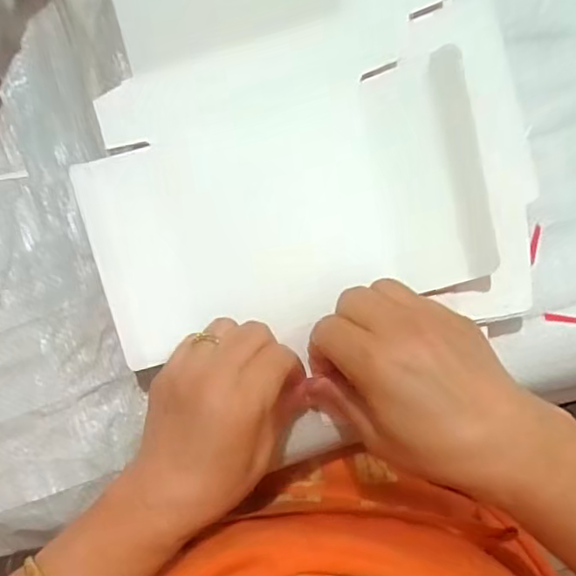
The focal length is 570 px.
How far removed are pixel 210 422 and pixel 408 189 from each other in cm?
18.8

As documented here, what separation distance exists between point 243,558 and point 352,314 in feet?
0.492

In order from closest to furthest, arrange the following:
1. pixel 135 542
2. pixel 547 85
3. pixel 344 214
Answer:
pixel 135 542, pixel 344 214, pixel 547 85

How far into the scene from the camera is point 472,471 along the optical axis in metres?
0.294

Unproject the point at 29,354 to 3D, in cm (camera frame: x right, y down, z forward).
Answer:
(-18.0, 4.7, 37.7)

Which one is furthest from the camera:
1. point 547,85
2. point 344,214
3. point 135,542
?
point 547,85

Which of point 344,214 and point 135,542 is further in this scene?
point 344,214

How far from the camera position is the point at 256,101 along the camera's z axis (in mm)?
390

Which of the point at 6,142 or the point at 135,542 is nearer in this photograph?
the point at 135,542

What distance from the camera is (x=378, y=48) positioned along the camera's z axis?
1.306 feet

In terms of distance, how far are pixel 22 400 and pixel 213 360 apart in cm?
15.3

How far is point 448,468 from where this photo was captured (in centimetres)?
29.7

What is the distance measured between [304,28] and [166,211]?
0.131 meters

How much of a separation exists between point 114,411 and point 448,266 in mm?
231

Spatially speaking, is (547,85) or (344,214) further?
(547,85)

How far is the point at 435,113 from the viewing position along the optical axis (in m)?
0.381

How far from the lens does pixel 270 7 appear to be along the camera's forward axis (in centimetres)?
38.8

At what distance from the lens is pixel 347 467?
418 mm

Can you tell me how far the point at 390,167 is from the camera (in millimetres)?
389

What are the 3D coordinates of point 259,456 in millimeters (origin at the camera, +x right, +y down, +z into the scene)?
(-17, 99, 320)

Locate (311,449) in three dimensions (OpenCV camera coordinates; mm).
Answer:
(15, 113, 384)

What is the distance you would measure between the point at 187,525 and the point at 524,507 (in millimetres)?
174

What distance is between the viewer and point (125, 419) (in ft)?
1.222
